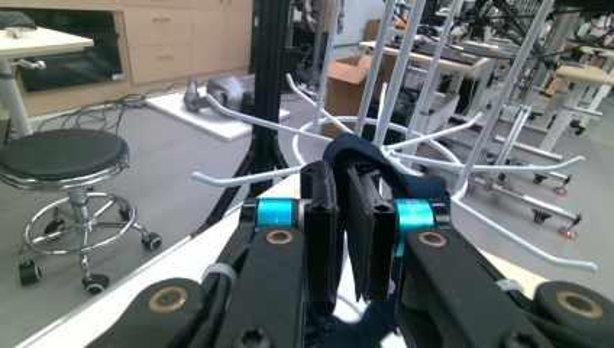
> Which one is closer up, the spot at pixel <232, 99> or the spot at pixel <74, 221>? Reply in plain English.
The spot at pixel <232, 99> and the spot at pixel <74, 221> differ in depth, and the closer of them is the spot at pixel <74, 221>.
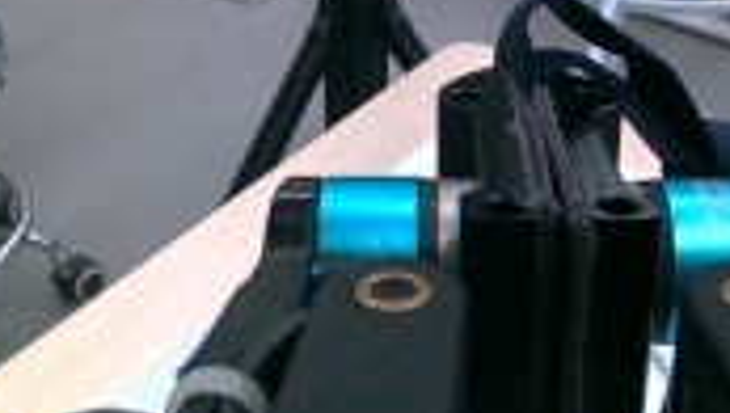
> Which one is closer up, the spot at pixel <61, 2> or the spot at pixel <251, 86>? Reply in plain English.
The spot at pixel <61, 2> and the spot at pixel <251, 86> differ in depth, and the closer of them is the spot at pixel <251, 86>.
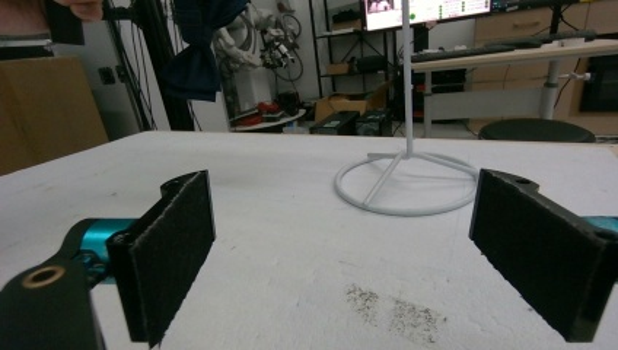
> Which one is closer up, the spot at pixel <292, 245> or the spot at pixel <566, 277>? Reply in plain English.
The spot at pixel <292, 245> and the spot at pixel <566, 277> differ in depth, and the closer of them is the spot at pixel <566, 277>.
